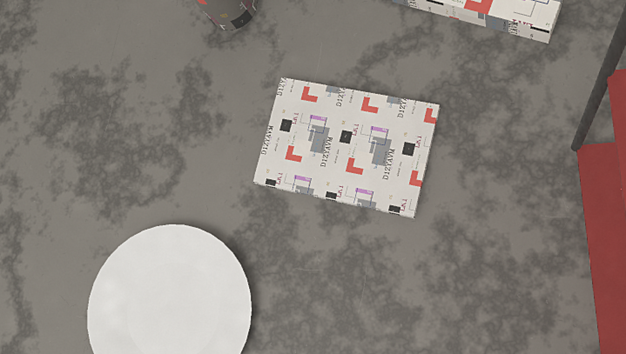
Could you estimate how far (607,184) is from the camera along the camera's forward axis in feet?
2.668

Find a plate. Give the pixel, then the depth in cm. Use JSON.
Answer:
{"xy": [169, 304], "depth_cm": 89.7}

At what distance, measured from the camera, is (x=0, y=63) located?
103.0 cm

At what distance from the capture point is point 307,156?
89.1cm

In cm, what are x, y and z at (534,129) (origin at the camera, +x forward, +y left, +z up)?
(84.9, -24.7, 5.4)

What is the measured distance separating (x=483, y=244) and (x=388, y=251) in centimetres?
10.5

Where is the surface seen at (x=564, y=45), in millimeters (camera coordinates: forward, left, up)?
(862, -286, 149)

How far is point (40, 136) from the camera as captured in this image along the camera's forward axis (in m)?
0.991

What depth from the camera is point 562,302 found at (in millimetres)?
804

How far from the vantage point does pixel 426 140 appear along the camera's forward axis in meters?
0.863

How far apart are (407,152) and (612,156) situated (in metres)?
0.221

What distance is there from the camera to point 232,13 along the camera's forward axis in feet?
3.012

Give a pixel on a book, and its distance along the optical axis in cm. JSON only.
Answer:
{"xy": [347, 146], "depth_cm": 88.2}

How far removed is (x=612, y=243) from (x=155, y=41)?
0.603m

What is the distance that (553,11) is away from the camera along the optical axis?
2.740 feet

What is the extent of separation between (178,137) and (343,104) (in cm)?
21.3
